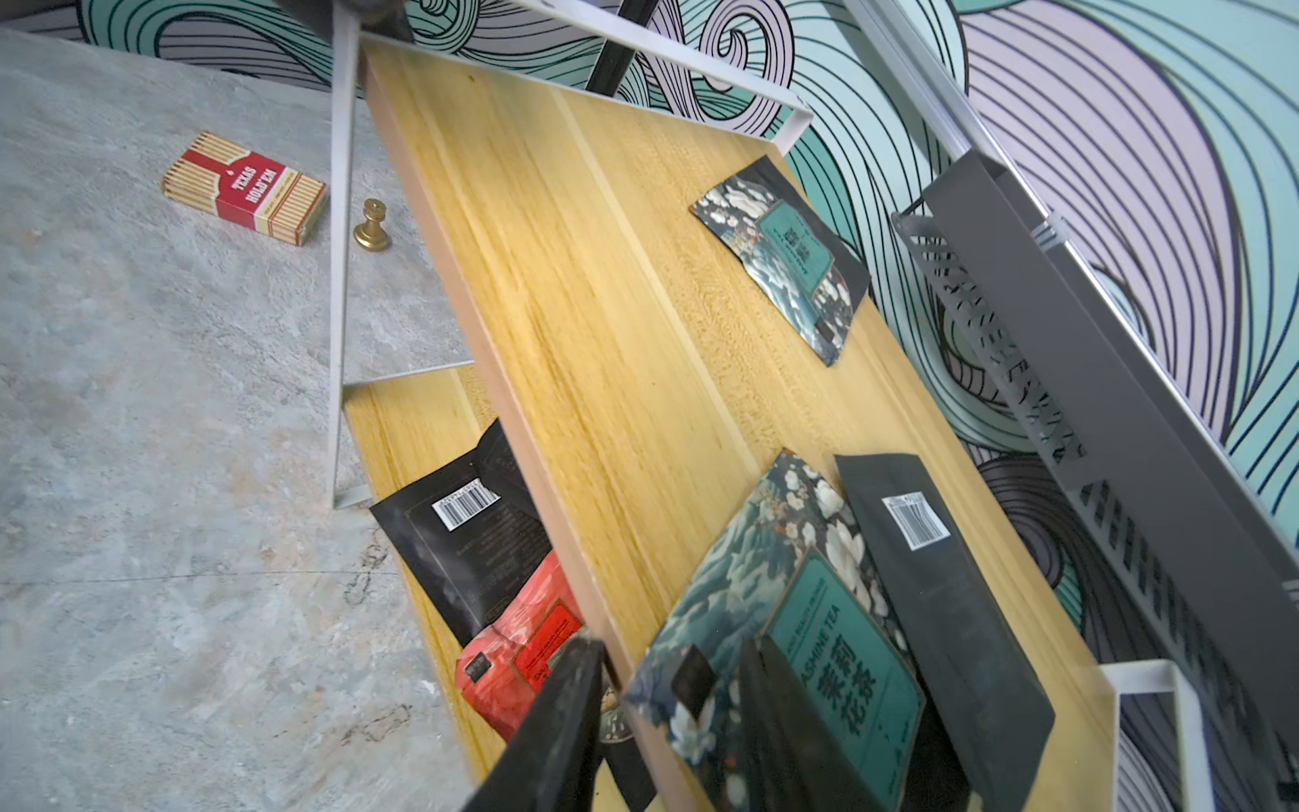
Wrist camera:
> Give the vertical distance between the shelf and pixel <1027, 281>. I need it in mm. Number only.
38
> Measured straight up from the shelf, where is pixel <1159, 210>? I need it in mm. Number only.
103
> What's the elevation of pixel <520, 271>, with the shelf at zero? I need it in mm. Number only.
0
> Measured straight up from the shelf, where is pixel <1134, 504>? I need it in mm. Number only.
20
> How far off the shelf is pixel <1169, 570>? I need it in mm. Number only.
16
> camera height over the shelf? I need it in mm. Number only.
87
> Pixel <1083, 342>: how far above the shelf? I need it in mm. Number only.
43
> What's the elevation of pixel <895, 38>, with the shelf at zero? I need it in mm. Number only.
40
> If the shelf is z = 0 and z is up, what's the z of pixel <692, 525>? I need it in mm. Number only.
0
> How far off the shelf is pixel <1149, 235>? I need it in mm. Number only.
91
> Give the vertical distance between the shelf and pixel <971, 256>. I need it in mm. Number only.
22
